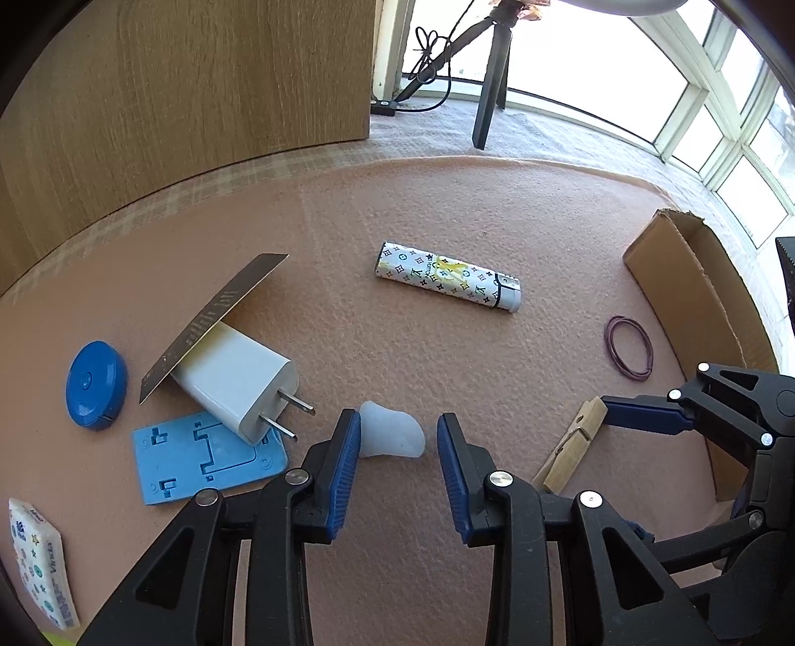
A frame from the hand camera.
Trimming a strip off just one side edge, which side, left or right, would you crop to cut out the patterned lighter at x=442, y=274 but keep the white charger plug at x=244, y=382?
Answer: right
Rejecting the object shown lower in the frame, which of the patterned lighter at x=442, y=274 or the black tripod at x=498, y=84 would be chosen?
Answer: the black tripod
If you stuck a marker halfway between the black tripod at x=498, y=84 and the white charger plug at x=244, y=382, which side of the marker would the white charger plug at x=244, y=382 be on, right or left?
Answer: left
